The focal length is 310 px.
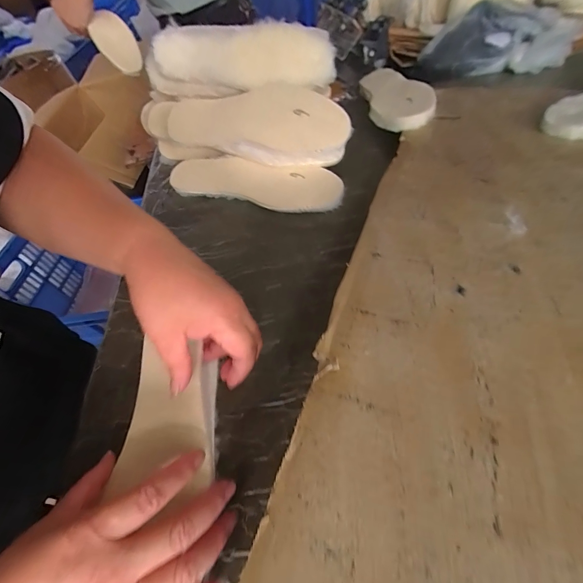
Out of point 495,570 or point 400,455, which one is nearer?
point 495,570

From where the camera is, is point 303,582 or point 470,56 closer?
point 303,582

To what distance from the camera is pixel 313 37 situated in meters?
0.440

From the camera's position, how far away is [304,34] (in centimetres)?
42.8

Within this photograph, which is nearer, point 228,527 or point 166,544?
point 166,544

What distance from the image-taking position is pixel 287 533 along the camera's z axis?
14.1 cm

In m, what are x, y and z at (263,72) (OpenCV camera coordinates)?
(-0.040, -0.315, 0.440)

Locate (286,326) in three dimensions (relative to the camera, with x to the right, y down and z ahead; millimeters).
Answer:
(-5, 38, 333)

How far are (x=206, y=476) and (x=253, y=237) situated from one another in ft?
0.949

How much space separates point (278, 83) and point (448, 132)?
0.821 ft

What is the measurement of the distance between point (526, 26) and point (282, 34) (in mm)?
437

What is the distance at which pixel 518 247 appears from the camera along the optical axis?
0.254 meters

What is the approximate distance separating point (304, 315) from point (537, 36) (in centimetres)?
64.1

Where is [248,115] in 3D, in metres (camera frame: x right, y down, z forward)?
(-0.064, -0.262, 0.456)

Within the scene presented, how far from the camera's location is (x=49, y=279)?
0.980 m

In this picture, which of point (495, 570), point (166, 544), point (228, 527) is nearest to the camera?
point (495, 570)

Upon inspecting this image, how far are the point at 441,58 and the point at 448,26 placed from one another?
0.165 ft

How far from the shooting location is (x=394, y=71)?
1.969 feet

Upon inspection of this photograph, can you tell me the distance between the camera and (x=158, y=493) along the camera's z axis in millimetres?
192

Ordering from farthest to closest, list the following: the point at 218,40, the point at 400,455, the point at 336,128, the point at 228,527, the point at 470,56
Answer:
the point at 470,56, the point at 218,40, the point at 336,128, the point at 228,527, the point at 400,455

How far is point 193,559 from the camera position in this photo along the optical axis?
19.2 centimetres

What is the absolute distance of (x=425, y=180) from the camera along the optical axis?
34.6 cm

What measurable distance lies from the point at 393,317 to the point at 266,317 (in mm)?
159
